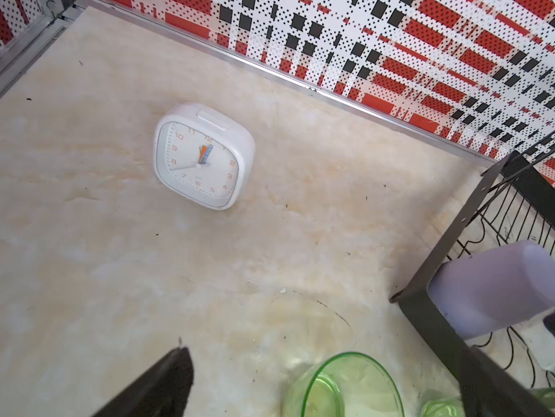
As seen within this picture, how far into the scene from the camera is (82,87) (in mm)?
370

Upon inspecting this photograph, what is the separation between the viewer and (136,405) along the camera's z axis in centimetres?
7.6

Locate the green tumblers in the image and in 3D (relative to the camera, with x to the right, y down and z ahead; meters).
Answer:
(344, 408), at (0.067, 0.182, 0.269)

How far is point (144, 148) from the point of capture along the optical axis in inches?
13.95

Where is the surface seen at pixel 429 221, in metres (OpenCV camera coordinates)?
(0.246, 0.019, 0.417)

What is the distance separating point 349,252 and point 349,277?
0.105 ft

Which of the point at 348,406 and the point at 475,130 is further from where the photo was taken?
the point at 475,130

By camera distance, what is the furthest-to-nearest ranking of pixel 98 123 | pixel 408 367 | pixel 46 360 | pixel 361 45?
1. pixel 361 45
2. pixel 98 123
3. pixel 408 367
4. pixel 46 360

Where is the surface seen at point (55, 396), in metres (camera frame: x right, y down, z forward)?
(-0.162, 0.132, 0.244)

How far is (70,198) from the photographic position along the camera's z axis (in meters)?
0.312

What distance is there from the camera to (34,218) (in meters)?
0.297

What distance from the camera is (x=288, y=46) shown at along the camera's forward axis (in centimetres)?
48.7

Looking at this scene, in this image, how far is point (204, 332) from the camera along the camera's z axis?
283mm

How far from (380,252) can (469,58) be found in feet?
1.184

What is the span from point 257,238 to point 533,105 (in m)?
0.590

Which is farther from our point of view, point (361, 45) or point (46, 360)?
point (361, 45)

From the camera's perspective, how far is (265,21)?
0.460 metres

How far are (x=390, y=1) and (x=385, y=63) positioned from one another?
0.319 ft
